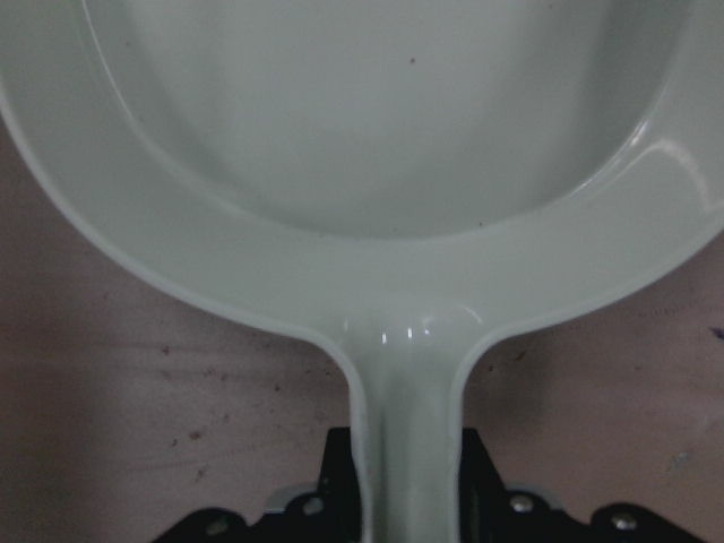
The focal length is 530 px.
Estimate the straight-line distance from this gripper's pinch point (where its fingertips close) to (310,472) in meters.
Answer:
0.085

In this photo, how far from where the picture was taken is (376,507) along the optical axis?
0.436 feet

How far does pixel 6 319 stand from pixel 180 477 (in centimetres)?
9.8

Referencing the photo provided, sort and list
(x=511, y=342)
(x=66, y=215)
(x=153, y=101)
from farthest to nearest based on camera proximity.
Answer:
(x=511, y=342) → (x=153, y=101) → (x=66, y=215)

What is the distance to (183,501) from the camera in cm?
23.5

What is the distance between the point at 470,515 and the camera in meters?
0.130

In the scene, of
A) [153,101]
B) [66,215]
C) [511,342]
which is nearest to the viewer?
[66,215]

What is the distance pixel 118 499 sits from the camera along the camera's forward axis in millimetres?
234

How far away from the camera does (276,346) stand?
0.215 metres

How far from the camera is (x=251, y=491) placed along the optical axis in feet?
0.766

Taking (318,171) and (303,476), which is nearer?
(318,171)

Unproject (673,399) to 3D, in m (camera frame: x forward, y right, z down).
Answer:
(0.223, 0.131, 0.055)

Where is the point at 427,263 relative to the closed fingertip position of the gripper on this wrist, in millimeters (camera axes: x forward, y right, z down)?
(14, 9, -60)

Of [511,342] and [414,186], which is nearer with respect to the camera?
[414,186]

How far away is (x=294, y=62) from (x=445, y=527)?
0.150 metres

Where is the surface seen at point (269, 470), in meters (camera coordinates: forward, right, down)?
(0.231, -0.041, 0.087)

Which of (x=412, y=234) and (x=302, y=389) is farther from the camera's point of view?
(x=302, y=389)

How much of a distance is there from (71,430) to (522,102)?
224 millimetres

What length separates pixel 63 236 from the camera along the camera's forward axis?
0.202 metres

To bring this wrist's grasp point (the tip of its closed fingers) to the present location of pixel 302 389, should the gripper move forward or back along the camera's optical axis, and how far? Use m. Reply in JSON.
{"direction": "forward", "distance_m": 0.060}

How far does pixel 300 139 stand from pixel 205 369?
102mm

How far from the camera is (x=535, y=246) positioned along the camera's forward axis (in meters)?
0.169

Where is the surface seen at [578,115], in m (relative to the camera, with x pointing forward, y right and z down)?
(0.181, 0.074, -0.054)

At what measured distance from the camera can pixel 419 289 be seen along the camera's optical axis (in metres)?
0.160

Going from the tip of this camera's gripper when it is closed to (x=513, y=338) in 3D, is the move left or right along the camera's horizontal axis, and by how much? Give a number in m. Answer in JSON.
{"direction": "right", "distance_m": 0.049}

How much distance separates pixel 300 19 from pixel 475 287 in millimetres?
105

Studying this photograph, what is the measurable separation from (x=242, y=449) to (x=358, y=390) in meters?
0.119
